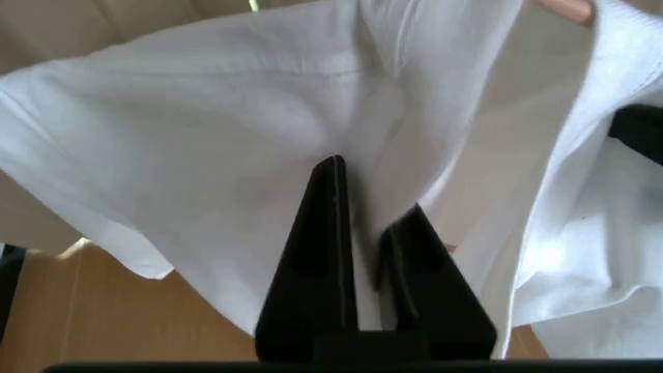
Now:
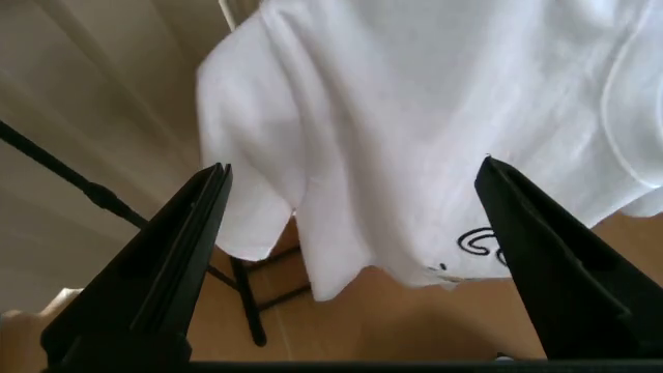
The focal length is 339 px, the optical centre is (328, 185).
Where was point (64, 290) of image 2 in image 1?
[82, 239]
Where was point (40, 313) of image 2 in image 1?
[59, 256]
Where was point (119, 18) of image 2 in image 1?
out of view
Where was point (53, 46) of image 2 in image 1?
[80, 16]
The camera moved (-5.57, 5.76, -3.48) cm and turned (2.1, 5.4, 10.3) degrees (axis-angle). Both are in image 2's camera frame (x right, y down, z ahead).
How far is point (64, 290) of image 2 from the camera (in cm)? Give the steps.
Match in image 1: (82, 239)
Lens distortion: small
Corrected for the turn = (82, 239) rotated by (-2.1, -5.4, -10.3) degrees = (43, 306)
Disparity in x = 43 - 64 = -21 px
Pixels from centre = 43 - 328 = -285 px
Depth = (focal length * move right - pixels from centre * move ahead) / disparity = (339 * (-5.57) - (-285) * (-3.48)) / (-21) = (-1888.23 - 991.8) / (-21) = -2880.03 / (-21) = 137.1 cm
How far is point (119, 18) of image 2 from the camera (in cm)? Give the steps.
Match in image 1: out of view, so can't triangulate
Depth by eye ≈ 61.5 cm
